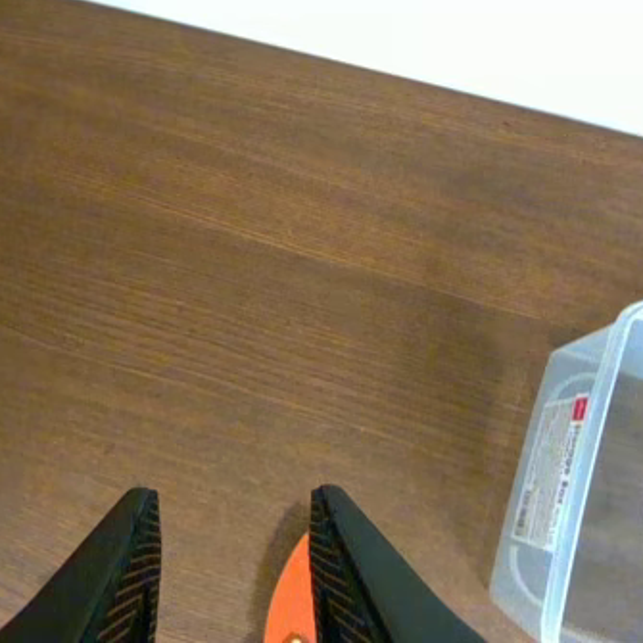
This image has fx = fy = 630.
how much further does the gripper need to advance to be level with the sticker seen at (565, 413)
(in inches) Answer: 7.8 in
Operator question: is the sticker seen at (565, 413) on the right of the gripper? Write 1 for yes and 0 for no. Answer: 1
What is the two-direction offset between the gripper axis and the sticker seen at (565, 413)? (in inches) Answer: 6.8 in right; 5.0 in down
